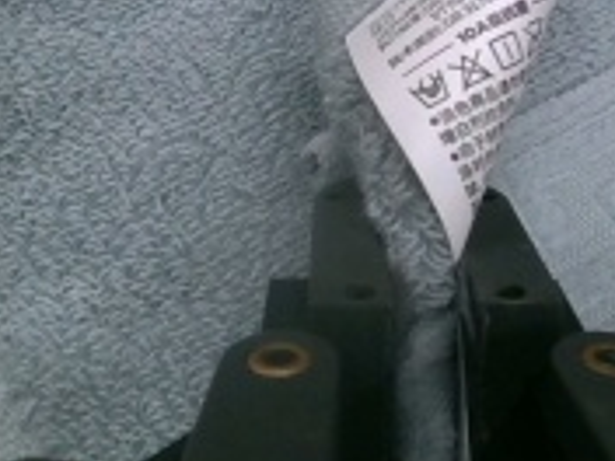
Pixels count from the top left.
Operator: Along the viewing direction, how far away is the white care label at (476, 54)?
A) 4.9 centimetres
B) 18.7 centimetres
C) 9.6 centimetres
D) 36.4 centimetres
Robot: C) 9.6 centimetres
Operator: Along the viewing direction, how far away is the spot at (403, 267)?
A) 9.4 centimetres
B) 6.5 centimetres
Robot: A) 9.4 centimetres
Operator: Along the viewing direction, how far away is the spot at (571, 211)?
A) 12.2 centimetres
B) 7.1 centimetres
Robot: A) 12.2 centimetres
